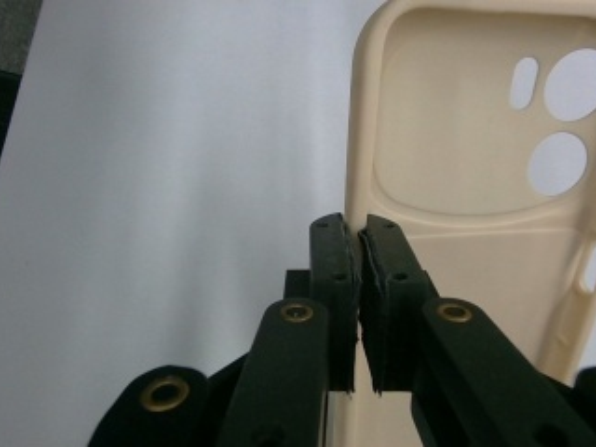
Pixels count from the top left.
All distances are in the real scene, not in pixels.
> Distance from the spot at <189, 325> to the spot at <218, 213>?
4.9 centimeters.
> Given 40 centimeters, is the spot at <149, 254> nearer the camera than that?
Yes.
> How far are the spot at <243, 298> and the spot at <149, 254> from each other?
4.2 centimeters.
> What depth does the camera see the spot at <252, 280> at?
17.7 centimeters.
